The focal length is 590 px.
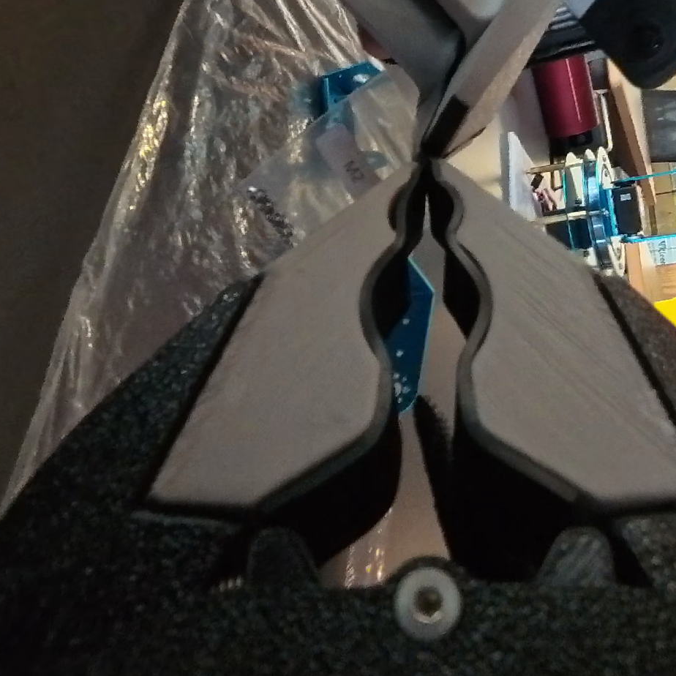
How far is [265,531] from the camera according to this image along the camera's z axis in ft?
0.22

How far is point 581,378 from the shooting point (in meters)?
0.08

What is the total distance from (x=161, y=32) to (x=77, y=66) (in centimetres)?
3.6

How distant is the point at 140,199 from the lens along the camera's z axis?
0.18 meters

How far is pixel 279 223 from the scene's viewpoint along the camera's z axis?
22.6cm

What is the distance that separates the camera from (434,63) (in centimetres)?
16.6

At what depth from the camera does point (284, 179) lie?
21.5 centimetres

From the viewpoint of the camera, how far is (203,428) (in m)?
0.08

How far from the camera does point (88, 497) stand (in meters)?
0.07

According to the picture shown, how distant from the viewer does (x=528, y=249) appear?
97 mm

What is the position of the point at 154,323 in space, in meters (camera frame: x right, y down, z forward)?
(-0.051, -0.008, 0.187)

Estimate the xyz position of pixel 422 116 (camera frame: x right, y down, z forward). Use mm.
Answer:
(26, -67, 164)

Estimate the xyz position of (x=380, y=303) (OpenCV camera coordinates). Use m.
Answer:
(0.008, -0.007, 0.100)
